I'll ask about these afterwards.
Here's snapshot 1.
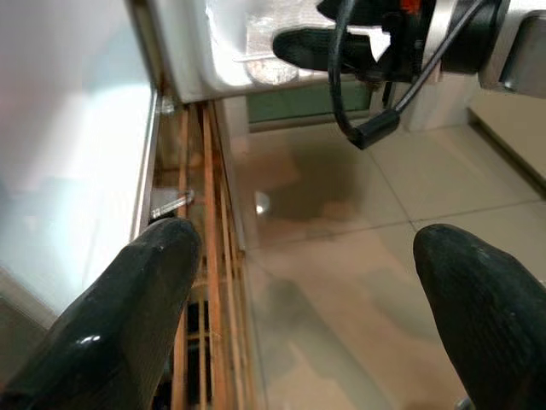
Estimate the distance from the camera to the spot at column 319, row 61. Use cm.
25.7
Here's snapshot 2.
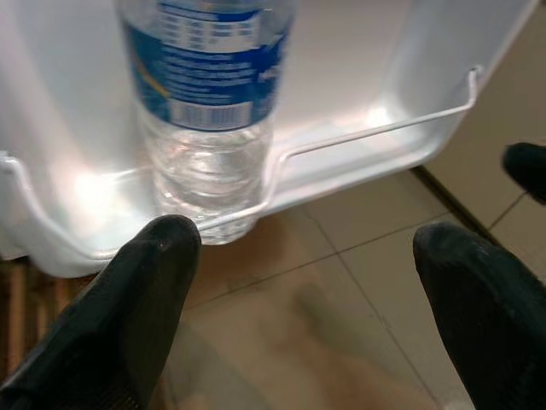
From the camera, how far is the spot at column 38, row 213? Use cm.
18.6
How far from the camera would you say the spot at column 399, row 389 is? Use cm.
83.5
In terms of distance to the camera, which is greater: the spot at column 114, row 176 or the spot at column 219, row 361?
spot at column 219, row 361
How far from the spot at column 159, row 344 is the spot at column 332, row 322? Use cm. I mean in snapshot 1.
89.2
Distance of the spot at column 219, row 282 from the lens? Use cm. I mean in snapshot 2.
91.4
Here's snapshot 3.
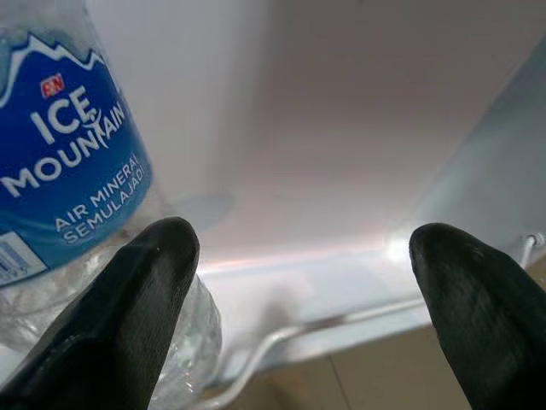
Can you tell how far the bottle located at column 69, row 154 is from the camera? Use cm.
7.2
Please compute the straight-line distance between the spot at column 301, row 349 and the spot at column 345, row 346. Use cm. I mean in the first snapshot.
11.2
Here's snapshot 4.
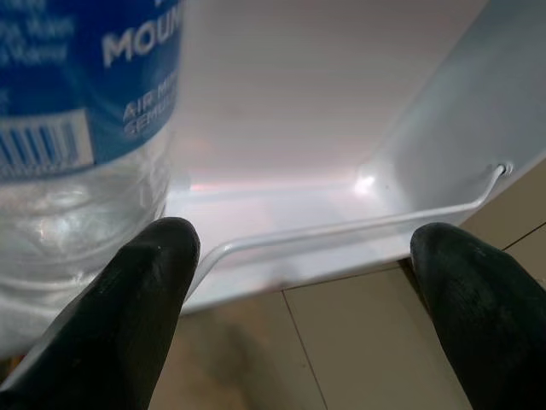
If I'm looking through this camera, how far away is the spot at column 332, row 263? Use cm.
22.4
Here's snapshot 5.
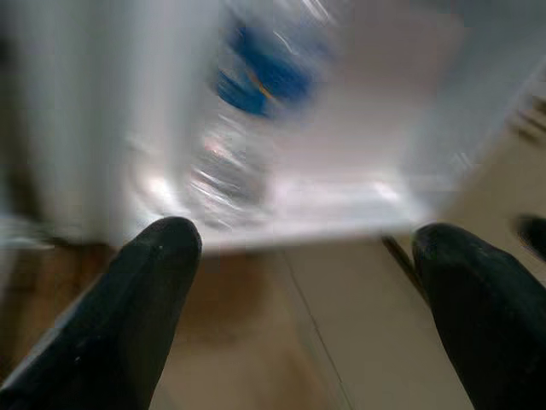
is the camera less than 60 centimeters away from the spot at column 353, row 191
Yes.
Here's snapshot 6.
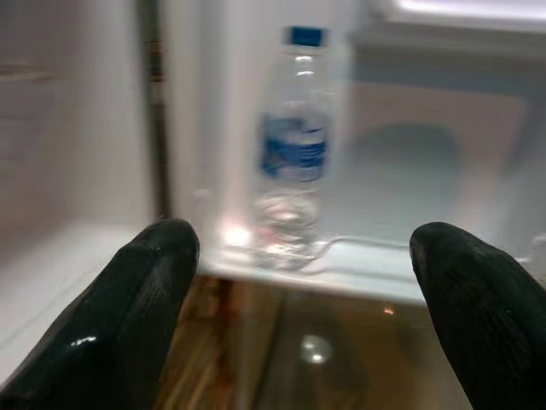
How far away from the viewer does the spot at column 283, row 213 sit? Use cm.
34.0
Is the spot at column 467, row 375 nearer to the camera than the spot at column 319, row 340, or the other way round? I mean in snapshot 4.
spot at column 467, row 375
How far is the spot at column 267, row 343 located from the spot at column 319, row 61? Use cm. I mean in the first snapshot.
77.5
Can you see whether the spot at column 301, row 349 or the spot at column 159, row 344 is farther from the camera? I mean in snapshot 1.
spot at column 301, row 349
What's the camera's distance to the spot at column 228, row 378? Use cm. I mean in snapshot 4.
79.4
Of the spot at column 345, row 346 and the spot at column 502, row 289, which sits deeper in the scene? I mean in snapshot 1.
spot at column 345, row 346
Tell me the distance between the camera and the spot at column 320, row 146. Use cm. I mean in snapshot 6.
31.2
